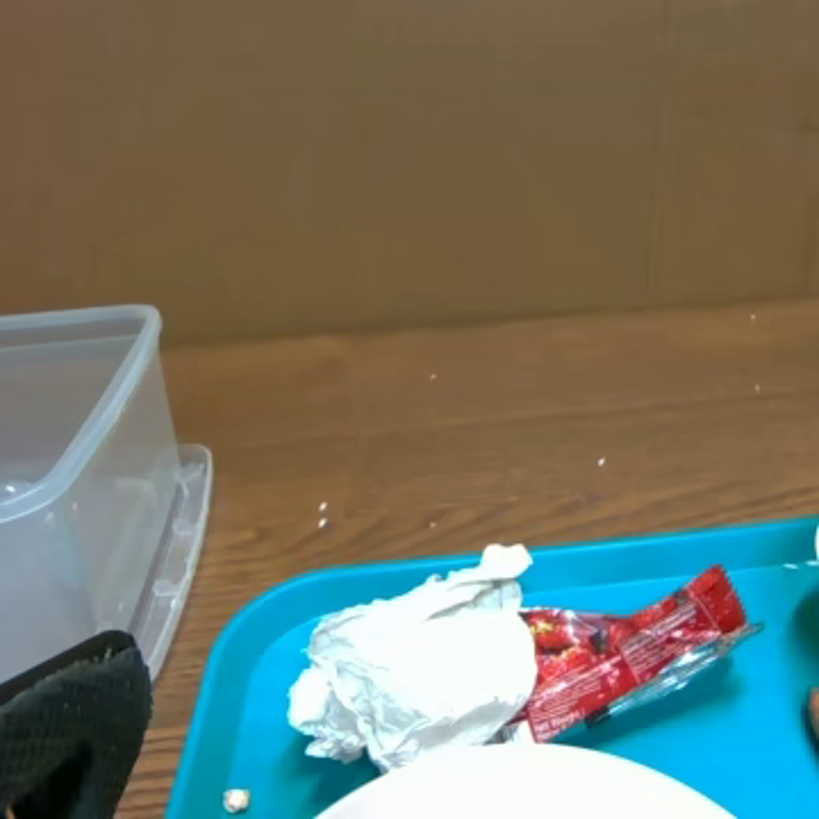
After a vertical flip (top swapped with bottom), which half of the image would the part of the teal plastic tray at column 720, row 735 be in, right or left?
Right

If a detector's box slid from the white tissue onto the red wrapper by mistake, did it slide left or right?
Right

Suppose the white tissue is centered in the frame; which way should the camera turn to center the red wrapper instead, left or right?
Right

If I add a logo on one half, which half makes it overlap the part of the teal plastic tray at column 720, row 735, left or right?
Right

